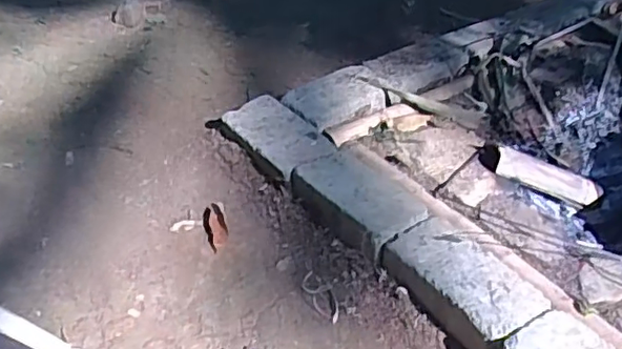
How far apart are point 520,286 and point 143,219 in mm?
571

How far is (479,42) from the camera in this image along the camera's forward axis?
4.448 ft

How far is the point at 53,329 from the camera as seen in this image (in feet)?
2.761

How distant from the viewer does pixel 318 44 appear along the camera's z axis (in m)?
1.584

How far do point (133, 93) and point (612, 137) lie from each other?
0.956 metres

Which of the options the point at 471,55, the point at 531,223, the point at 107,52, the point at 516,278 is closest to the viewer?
the point at 516,278

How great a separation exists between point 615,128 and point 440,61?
0.364 metres

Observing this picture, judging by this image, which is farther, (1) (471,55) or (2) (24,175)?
(1) (471,55)

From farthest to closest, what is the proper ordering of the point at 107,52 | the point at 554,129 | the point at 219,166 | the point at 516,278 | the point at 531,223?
the point at 107,52, the point at 554,129, the point at 219,166, the point at 531,223, the point at 516,278

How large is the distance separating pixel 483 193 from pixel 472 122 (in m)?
0.206

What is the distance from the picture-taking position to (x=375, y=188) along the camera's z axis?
96.6 centimetres

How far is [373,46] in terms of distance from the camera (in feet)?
5.197

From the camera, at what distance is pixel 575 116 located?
1247 mm

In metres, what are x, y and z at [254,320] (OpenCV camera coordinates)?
(-0.076, 0.197, 0.862)

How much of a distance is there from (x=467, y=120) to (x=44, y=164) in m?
0.757

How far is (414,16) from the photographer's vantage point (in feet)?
5.311

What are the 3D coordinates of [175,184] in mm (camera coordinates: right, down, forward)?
(-226, 17, 1066)

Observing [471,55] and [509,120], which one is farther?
[471,55]

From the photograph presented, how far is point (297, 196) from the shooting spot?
102.0cm

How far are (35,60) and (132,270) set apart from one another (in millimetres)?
755

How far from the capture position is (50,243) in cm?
96.7

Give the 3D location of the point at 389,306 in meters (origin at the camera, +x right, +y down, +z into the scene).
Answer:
(0.107, 0.179, 0.867)
